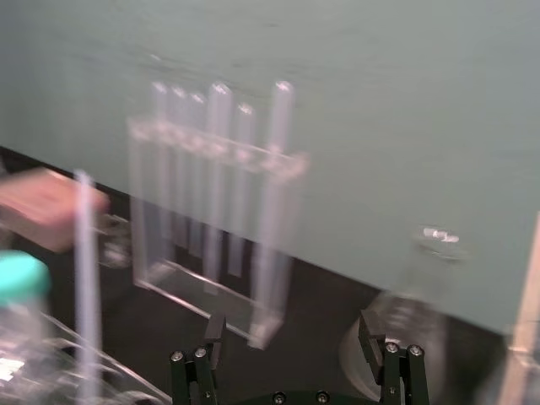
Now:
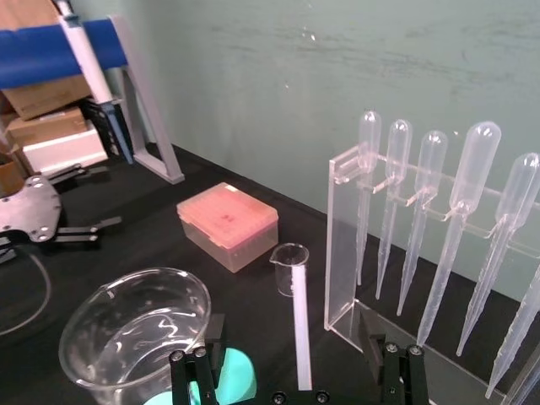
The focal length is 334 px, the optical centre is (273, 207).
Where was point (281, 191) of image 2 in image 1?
hidden
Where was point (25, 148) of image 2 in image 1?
out of view
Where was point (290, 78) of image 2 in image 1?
[134, 92]
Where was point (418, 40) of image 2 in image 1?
[239, 70]
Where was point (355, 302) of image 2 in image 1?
[171, 264]
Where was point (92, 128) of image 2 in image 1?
out of view
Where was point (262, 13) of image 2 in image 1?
[106, 26]
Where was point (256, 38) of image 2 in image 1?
[100, 49]
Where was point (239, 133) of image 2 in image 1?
[80, 144]
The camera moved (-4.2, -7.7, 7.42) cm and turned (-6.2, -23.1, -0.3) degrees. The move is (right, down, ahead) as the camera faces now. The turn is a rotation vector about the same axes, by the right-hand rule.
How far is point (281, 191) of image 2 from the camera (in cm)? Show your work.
In image 1: hidden, so can't triangulate
Depth ≈ 101.3 cm
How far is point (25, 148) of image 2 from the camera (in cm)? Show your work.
In image 1: out of view, so can't triangulate
Depth ≈ 142.9 cm
